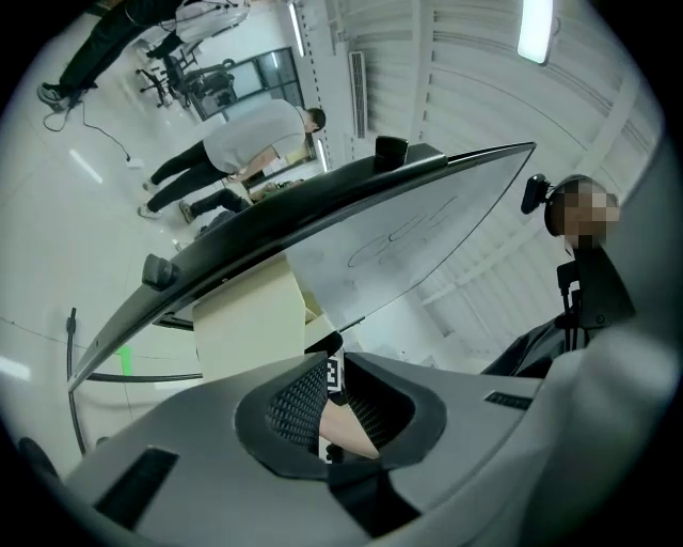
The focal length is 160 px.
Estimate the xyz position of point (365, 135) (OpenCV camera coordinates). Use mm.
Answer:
(442, -2144, 2087)

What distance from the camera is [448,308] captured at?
276.5 centimetres

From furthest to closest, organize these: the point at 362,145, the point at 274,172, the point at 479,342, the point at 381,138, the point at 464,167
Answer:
the point at 274,172
the point at 362,145
the point at 479,342
the point at 464,167
the point at 381,138

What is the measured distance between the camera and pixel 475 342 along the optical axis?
7.601 ft

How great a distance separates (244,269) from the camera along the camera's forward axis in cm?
11.9

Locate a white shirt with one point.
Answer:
(240, 144)

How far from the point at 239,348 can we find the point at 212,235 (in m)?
0.090

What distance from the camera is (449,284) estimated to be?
7.357 feet

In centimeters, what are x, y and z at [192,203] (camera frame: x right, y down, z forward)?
(-150.2, -69.6, 126.1)

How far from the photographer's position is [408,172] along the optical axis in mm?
116

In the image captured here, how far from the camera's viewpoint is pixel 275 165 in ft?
13.333

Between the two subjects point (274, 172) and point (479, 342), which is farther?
point (274, 172)

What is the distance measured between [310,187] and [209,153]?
101.4cm

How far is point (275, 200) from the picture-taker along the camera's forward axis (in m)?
0.108

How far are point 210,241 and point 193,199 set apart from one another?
2174mm

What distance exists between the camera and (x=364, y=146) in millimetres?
2636

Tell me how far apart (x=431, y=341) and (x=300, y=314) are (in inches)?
148.04

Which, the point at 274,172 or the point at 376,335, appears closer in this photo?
the point at 376,335
